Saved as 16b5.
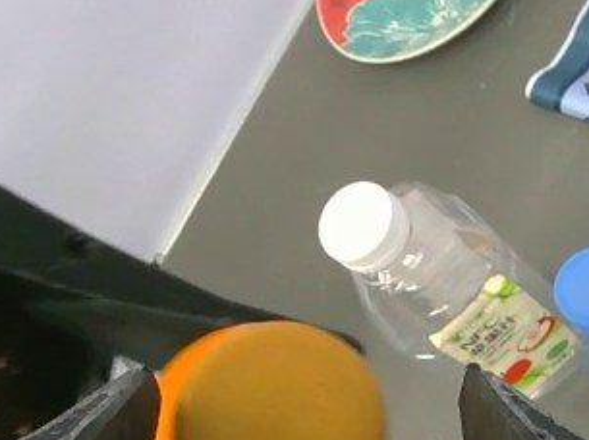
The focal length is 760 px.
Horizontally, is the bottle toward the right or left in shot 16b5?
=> right
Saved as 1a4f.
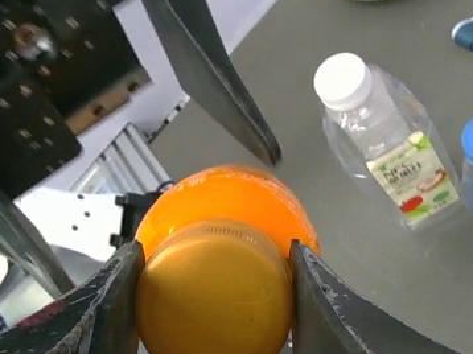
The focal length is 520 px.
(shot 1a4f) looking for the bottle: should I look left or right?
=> right
